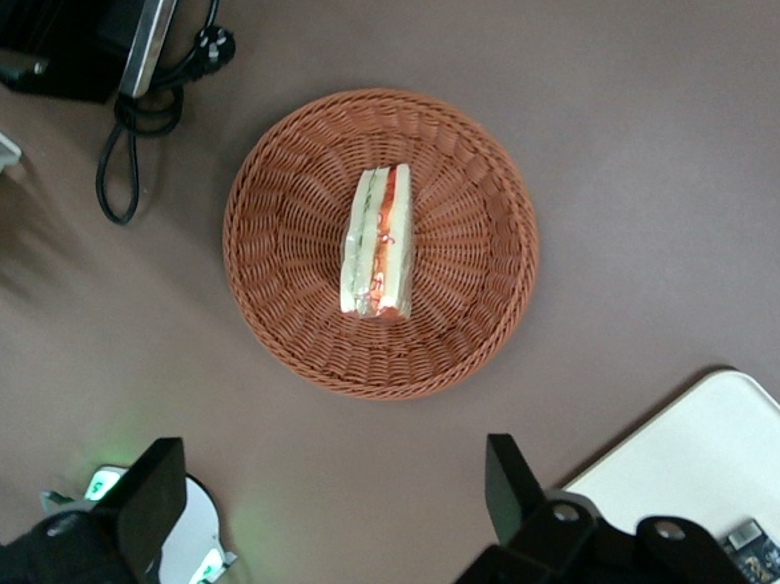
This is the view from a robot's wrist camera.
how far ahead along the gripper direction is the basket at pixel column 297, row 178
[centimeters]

36.8

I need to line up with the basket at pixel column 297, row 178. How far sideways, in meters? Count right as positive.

-0.090

